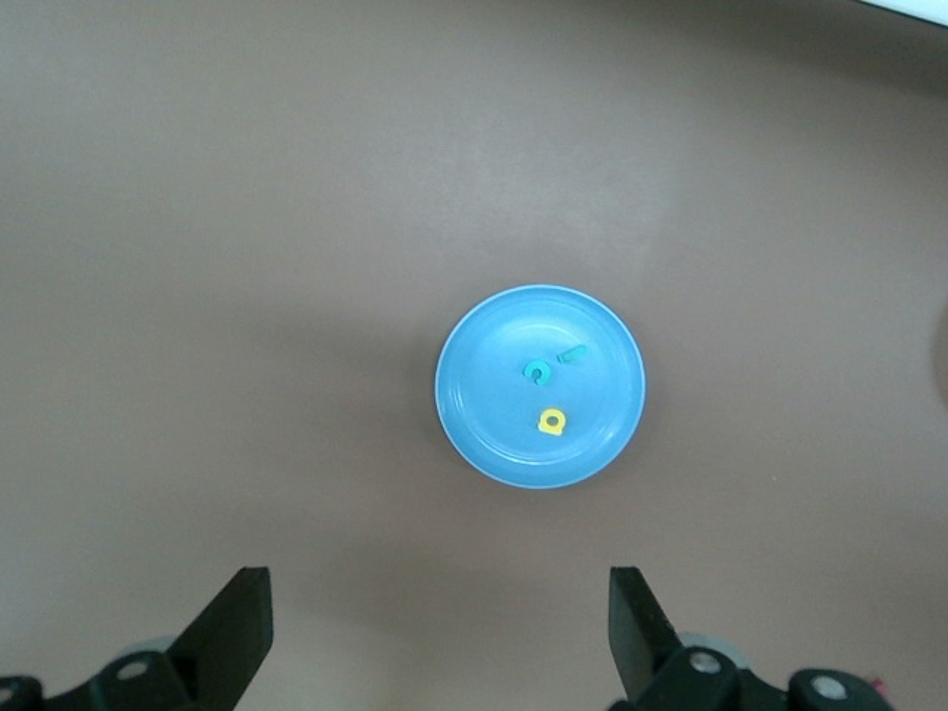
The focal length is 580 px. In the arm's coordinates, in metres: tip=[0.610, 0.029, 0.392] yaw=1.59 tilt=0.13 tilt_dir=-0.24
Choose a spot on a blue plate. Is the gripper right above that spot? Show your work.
Blue plate: at (489, 400)
Where the gripper would land: (481, 338)
Gap right in the image ≈ 0.007 m
Gap up in the image ≈ -0.062 m
Image right, in the arm's axes = (cos(yaw), sin(yaw)) = (cos(1.59), sin(1.59)) = (-0.019, 1.000)
Image up, in the arm's axes = (-sin(yaw), cos(yaw)) = (-1.000, -0.019)
Move = gap right · image right + gap up · image up = 0.007 · (-0.019, 1.000) + (-0.062) · (-1.000, -0.019) = (0.062, 0.008) m
Target = tip + move = (0.610, 0.029) + (0.062, 0.008) = (0.672, 0.037) m
Distance to move = √(0.062² + 0.008²) = 0.063 m
Lined up (within 0.02 m)? 0.063 ≥ 0.02, so no
